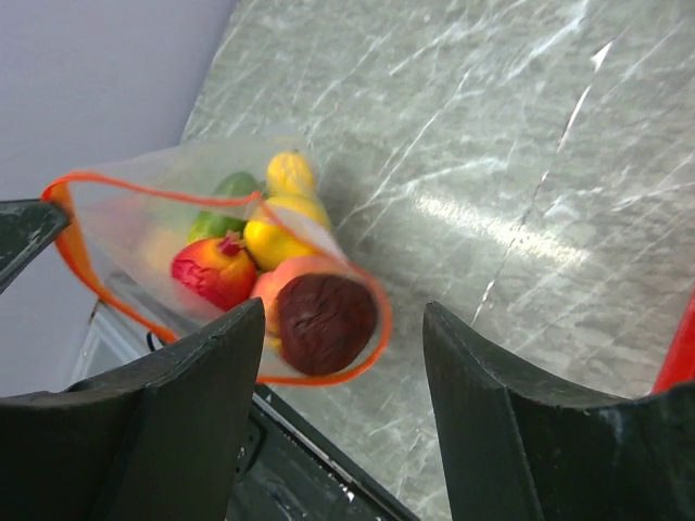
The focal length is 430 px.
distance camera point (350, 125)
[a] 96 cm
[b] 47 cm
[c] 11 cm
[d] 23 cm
b
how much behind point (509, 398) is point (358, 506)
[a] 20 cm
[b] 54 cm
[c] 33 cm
c
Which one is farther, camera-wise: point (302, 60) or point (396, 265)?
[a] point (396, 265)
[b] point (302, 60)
b
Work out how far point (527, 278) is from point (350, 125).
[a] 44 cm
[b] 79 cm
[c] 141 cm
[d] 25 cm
d
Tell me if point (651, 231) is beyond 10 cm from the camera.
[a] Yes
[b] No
a
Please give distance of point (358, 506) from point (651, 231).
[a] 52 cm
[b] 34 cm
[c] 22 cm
b
